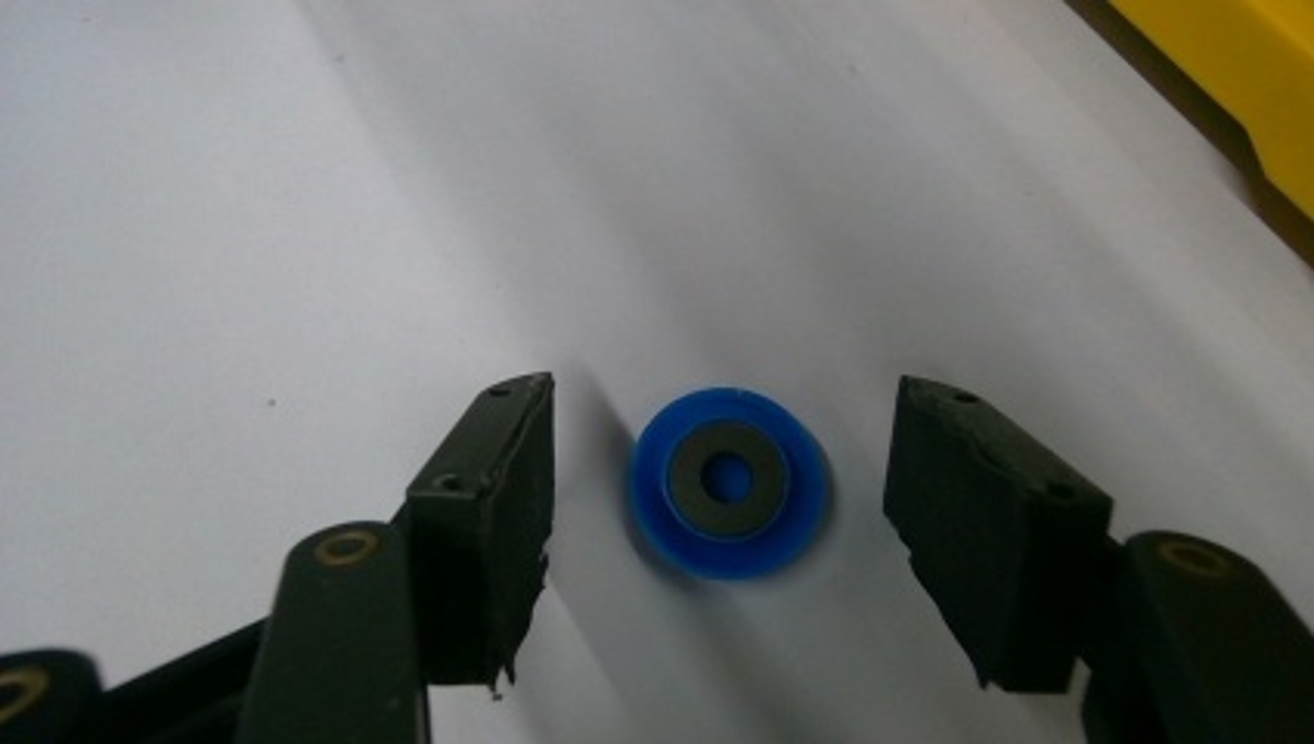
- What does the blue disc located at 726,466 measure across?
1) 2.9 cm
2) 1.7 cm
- 1)
